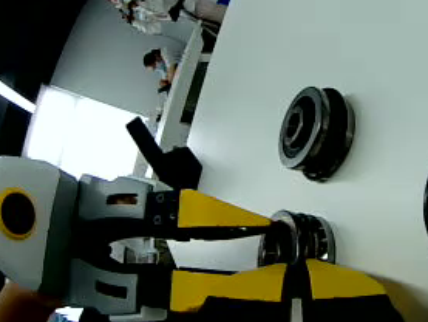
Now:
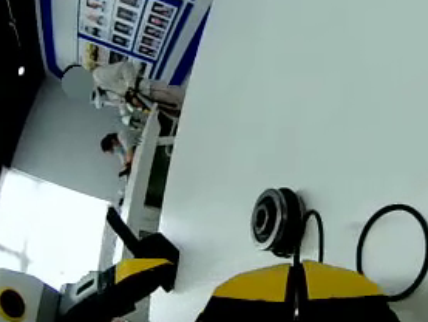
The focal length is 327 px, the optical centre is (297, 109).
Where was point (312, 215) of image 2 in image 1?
[363, 128]
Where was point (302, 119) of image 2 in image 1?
[357, 11]
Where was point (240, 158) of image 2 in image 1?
[278, 62]
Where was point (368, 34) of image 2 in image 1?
out of view
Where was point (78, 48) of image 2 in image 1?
out of view
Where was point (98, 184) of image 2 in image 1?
[137, 100]
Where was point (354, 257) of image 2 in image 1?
[416, 191]
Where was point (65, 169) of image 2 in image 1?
[105, 86]
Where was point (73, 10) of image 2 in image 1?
out of view
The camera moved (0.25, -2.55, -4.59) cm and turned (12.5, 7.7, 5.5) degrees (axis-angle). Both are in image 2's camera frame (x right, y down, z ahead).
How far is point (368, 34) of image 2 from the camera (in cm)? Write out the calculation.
Same point in image 1: out of view, so can't triangulate
Estimated depth ≈ 20.0 cm
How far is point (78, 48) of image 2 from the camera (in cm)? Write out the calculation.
Same point in image 1: out of view, so can't triangulate
Estimated depth ≈ 322.6 cm
